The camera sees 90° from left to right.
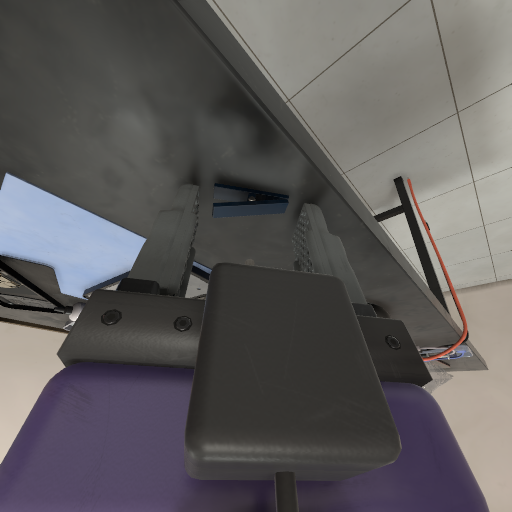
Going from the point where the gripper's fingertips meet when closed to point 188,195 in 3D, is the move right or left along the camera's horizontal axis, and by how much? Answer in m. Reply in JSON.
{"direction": "left", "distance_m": 0.031}

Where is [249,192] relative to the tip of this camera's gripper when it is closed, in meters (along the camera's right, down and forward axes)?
(0.000, -0.011, -0.009)

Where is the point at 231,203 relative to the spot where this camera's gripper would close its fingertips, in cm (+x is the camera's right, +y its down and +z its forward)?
(-0.9, -0.3, -1.6)

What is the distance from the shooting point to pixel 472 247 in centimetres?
152.0

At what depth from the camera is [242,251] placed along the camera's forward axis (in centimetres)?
21.0

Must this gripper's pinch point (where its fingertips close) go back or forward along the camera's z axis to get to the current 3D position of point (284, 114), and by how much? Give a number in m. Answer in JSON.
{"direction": "back", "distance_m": 0.034}

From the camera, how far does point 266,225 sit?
0.178 m

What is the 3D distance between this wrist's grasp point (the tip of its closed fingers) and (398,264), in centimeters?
14.5

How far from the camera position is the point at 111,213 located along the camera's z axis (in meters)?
0.173

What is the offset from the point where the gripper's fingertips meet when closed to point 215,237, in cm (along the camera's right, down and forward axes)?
(-2.7, 1.1, 3.7)

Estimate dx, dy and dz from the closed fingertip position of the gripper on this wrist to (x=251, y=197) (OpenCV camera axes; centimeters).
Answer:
(0.2, -0.8, -1.1)

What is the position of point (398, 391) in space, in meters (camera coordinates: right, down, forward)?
(0.036, 0.034, 0.065)

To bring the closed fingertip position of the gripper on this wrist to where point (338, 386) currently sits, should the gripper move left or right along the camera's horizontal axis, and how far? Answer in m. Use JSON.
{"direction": "right", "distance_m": 0.017}

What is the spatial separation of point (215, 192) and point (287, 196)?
4.2cm

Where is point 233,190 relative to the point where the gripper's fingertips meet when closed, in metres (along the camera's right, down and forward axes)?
(-0.009, -0.012, -0.010)

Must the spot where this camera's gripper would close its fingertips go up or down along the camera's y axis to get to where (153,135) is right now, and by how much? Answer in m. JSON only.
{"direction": "up", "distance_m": 0.032}

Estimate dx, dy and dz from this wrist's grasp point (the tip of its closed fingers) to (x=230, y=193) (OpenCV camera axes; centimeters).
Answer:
(-1.1, -1.1, -0.8)

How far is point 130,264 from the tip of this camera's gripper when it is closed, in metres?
0.140
